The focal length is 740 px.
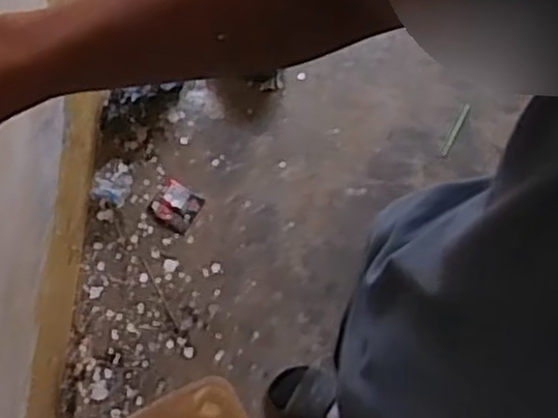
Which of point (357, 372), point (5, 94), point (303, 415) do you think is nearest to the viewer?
point (5, 94)

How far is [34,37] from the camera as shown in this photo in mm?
391

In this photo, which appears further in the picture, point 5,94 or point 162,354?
point 162,354

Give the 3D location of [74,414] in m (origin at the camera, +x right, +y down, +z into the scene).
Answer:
(-0.371, 0.375, 1.319)

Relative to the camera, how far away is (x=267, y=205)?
4.878 feet

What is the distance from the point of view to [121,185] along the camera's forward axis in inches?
57.17

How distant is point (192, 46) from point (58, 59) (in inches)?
3.02

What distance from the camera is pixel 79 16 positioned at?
39.6 centimetres

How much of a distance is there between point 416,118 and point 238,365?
61.4 cm

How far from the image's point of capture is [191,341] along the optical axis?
4.599 ft

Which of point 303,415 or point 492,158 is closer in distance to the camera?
point 303,415

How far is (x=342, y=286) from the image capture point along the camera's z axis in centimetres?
144.0

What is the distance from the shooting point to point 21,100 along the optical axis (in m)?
0.396

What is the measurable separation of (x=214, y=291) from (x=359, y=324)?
0.840 metres

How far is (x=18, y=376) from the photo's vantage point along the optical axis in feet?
3.532

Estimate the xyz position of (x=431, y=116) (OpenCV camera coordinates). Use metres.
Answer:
(0.303, -0.187, 1.552)

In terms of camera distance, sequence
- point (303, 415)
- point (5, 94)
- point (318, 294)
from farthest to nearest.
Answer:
point (318, 294) → point (303, 415) → point (5, 94)

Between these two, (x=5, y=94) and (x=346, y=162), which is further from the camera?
(x=346, y=162)

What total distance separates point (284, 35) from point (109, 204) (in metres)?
1.077

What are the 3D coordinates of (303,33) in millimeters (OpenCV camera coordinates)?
(14, -103, 441)

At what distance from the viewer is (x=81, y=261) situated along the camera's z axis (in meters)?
1.429

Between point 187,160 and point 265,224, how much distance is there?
202mm

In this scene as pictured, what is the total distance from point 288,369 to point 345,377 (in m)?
0.782
